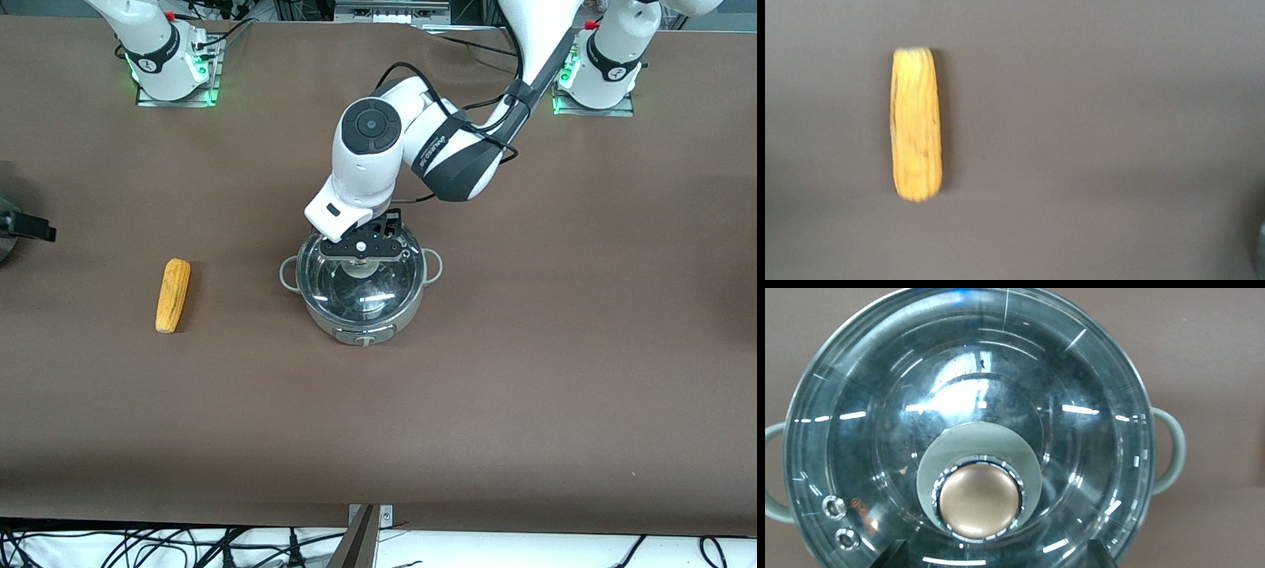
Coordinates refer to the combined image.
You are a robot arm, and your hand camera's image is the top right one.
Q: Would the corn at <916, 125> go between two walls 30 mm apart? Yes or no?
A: No
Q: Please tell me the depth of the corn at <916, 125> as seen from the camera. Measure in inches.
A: 17.2 in
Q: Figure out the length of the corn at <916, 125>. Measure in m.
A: 0.158 m
